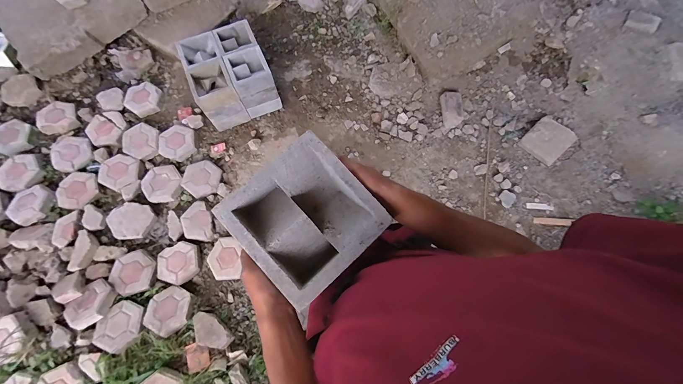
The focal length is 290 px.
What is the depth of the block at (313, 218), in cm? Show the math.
Endpoints: (261, 168), (344, 270)
Real size ≈ 21.3 cm
Apparent size = √((344 - 261)² + (270 - 168)²) = 132 px
Distance from the camera = focal length × real size / apparent size = 290 × 21.3 / 132 = 46.8 cm
